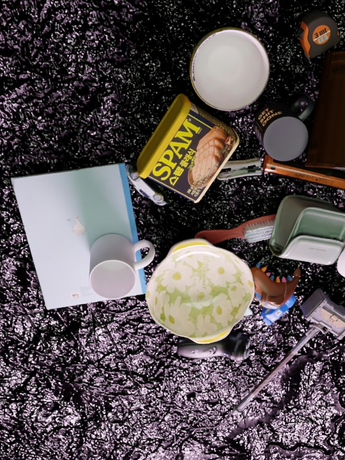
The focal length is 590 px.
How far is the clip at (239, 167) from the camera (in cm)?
97.3
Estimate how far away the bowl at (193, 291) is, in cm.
104.2
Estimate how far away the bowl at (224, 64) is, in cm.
87.0
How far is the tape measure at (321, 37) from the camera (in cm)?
88.6
